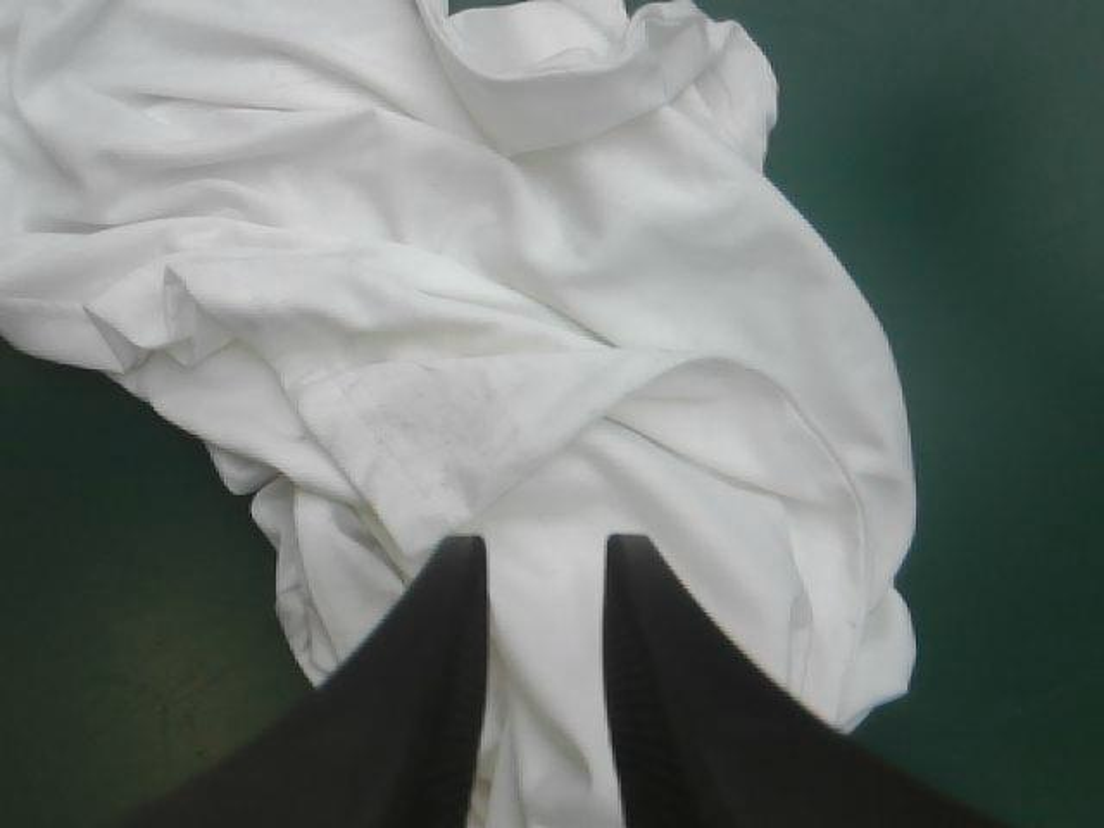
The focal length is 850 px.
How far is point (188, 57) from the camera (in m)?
0.291
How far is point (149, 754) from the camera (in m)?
0.278
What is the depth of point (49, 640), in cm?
27.9
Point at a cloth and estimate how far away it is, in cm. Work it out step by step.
Location: (470, 271)
Endpoints: (161, 413), (903, 413)
Span in pixels = 903 − 161 = 742 px
True span ≈ 24.7 cm
Distance from the camera = focal length × true span ÷ span in pixels = 850 × 24.7 ÷ 742 = 28.3 cm
